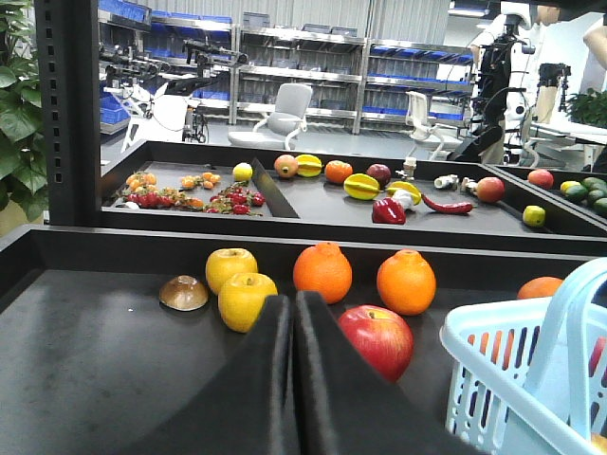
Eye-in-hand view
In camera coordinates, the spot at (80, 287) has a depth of 71.0 cm.
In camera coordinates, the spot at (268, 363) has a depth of 8.3 cm.
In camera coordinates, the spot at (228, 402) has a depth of 7.1 cm.
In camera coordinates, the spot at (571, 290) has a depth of 30.7 cm.
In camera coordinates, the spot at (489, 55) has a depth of 248.1 cm.
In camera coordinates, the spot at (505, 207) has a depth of 138.0 cm.
